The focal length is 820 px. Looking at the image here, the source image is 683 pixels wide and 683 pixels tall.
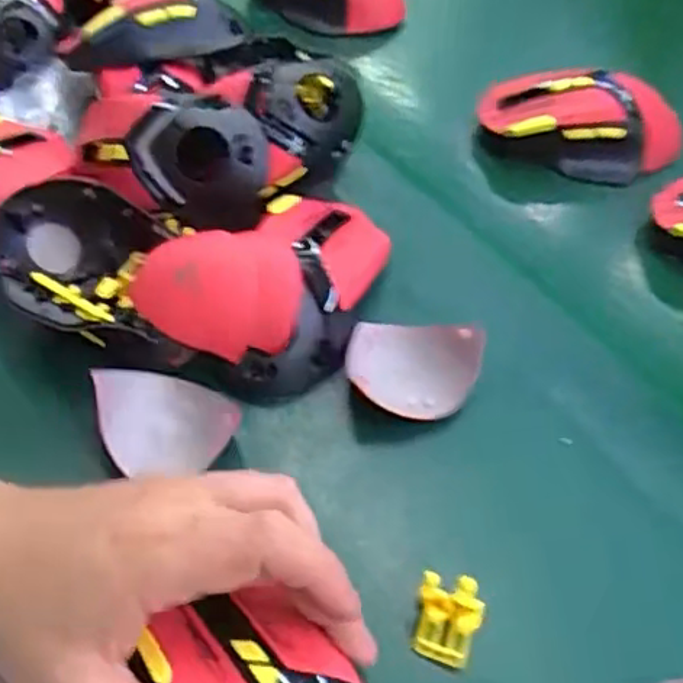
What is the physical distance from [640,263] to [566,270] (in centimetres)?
4.2

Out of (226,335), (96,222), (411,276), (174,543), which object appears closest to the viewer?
(174,543)

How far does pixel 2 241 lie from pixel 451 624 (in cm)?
28.5

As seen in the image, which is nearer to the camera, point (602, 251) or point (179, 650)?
point (179, 650)

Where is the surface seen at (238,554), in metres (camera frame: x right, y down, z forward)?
(-0.034, 0.070, 0.264)

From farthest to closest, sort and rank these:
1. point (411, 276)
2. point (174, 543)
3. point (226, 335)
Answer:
point (411, 276) > point (226, 335) > point (174, 543)

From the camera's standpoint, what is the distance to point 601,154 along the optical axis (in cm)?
50.1

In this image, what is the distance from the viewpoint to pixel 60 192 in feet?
1.339

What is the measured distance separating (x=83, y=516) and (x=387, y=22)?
434mm

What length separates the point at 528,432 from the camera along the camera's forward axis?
0.396 metres

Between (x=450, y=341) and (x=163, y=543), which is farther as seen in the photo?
(x=450, y=341)

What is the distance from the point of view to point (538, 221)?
1.584ft

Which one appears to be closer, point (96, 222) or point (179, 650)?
point (179, 650)

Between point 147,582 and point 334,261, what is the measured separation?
0.186 meters

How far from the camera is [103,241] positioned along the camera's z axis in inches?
16.30

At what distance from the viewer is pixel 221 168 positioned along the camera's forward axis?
40.5 centimetres

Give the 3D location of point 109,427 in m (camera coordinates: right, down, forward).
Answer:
(-0.104, 0.039, 0.363)

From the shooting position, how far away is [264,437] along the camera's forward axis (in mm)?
384

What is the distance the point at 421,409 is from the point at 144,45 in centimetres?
28.7

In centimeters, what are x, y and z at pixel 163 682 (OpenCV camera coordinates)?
(-6.2, 11.9, 27.9)

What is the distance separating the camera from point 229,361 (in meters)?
0.379

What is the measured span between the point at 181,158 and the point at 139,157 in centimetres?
2.1

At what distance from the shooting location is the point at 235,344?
1.233 feet
